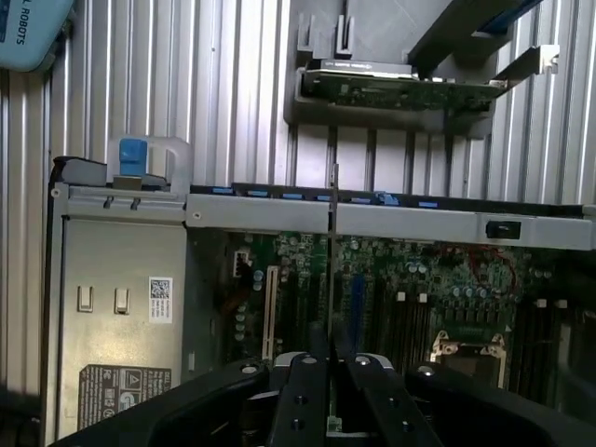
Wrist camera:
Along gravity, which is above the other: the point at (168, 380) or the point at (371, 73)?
the point at (168, 380)
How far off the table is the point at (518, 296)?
2.4 cm
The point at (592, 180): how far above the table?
0.0 cm
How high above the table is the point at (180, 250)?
16.4 cm
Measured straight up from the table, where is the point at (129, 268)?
16.4 cm
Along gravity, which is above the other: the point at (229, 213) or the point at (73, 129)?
the point at (229, 213)
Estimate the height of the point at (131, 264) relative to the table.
16.4 cm
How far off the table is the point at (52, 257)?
16.6 cm
